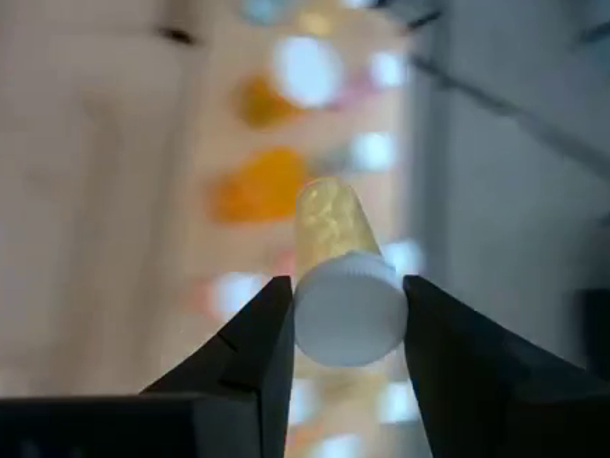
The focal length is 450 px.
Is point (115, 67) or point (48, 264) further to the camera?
point (115, 67)

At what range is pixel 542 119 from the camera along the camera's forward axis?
249.8 centimetres

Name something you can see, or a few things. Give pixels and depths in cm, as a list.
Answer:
- yellowish medicine bottle (332, 224): 12.2 cm

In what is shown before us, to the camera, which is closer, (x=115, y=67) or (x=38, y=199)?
(x=38, y=199)

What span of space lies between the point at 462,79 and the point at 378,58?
193.4cm

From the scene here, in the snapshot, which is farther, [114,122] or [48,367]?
[114,122]

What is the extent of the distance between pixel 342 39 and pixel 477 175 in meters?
1.881

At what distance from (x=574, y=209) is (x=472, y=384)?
292.1 centimetres

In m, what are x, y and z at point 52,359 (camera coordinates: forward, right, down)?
(0.373, -0.206, 0.106)

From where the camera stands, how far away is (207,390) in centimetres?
6.0

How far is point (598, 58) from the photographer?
9.800 feet

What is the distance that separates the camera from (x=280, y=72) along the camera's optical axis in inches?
11.82

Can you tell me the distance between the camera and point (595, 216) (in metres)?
2.682

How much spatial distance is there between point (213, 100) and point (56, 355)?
0.245 meters

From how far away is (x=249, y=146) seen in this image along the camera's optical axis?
1.088 ft

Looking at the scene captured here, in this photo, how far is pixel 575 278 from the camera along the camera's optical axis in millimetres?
2476

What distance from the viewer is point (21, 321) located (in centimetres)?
36.5

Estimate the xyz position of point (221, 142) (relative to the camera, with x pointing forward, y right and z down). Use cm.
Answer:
(31.9, -5.8, -6.1)
